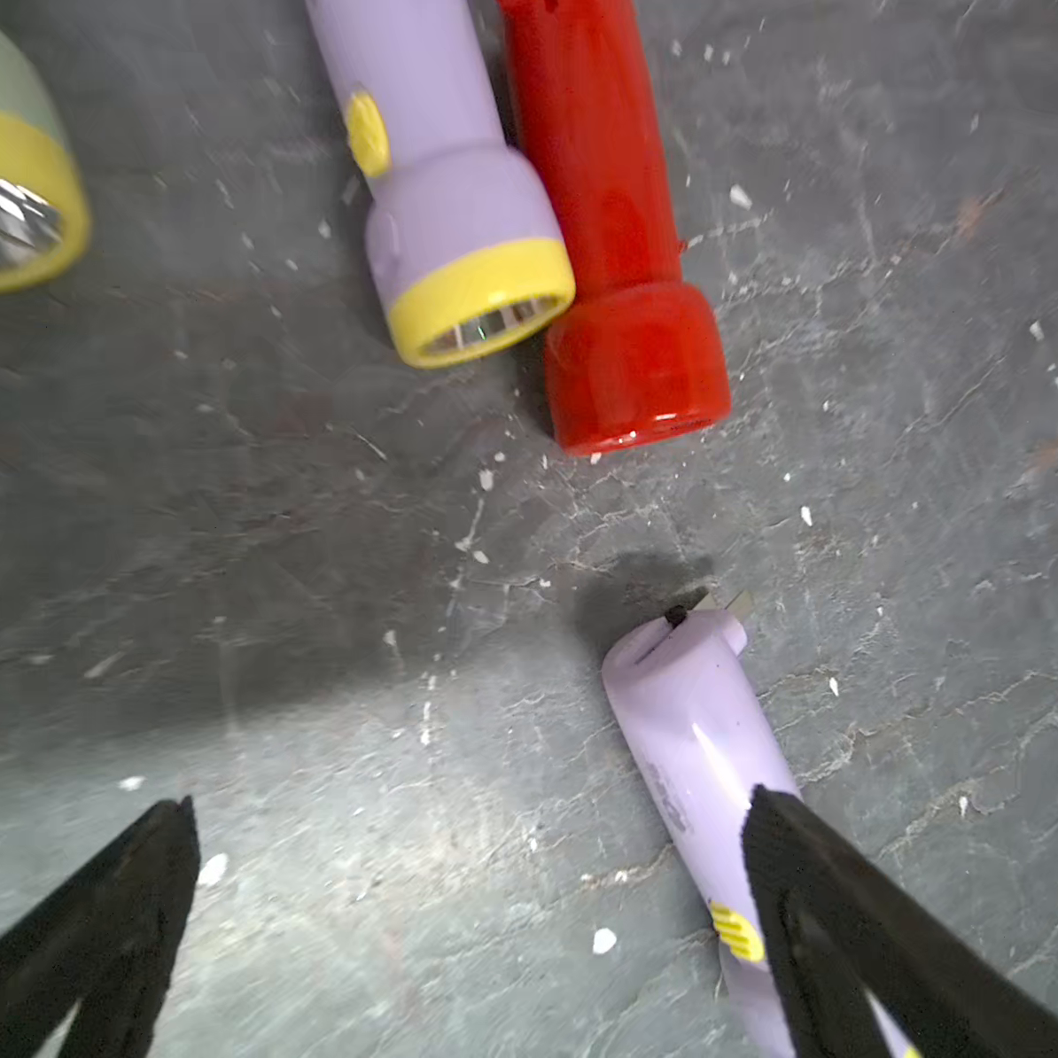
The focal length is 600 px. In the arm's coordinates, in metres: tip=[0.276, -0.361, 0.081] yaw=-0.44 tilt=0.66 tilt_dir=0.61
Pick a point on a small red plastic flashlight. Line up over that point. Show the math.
Small red plastic flashlight: pixel (636, 369)
Spot straight below the gripper: (386, 733)
Gap right in the picture: about 0.050 m
Gap up in the picture: about 0.083 m
Picture right, in the arm's axes = (cos(yaw), sin(yaw)) = (cos(-0.44), sin(-0.44)) = (0.905, -0.426)
Picture up, in the arm's axes = (-sin(yaw), cos(yaw)) = (0.426, 0.905)
Move = gap right * picture right + gap up * picture up = 0.050 * (0.905, -0.426) + 0.083 * (0.426, 0.905) = (0.081, 0.054) m
New position = tip + move = (0.276, -0.361) + (0.081, 0.054) = (0.357, -0.307) m
Length of the move = sqrt(0.081^2 + 0.054^2) = 0.097 m
Lined up already (within 0.02 m)? 0.097 >= 0.02, so no
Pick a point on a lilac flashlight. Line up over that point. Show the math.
Lilac flashlight: pixel (465, 240)
Spot straight below the gripper: (386, 733)
Gap right in the picture: about 0.006 m
Gap up in the picture: about 0.104 m
Picture right, in the arm's axes = (cos(yaw), sin(yaw)) = (cos(-0.44), sin(-0.44)) = (0.905, -0.426)
Picture up, in the arm's axes = (-sin(yaw), cos(yaw)) = (0.426, 0.905)
Move = gap right * picture right + gap up * picture up = 0.006 * (0.905, -0.426) + 0.104 * (0.426, 0.905) = (0.050, 0.092) m
New position = tip + move = (0.276, -0.361) + (0.050, 0.092) = (0.326, -0.269) m
Length of the move = sqrt(0.050^2 + 0.092^2) = 0.105 m
Lined up already (within 0.02 m)? 0.105 >= 0.02, so no
